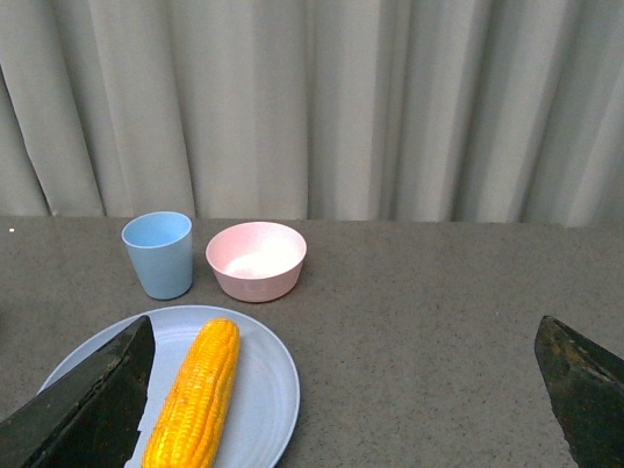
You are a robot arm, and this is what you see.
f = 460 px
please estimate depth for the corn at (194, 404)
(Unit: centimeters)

Around 35.9cm

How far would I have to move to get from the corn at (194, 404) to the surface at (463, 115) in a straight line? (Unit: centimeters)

Around 49.9cm

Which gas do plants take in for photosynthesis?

Carbon dioxide

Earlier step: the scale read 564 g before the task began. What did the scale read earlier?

564 g

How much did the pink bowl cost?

I can't tell its price from the photo.

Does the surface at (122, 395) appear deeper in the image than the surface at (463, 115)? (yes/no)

No

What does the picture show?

A yellow corn cob lies on a pale plate beside a blue cup and a pink bowl on a grey-brown surface, with dark gripper fingers at the edges and a light curtain behind.

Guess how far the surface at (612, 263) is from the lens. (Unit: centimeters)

Around 61.2cm

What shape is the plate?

The plate is round.

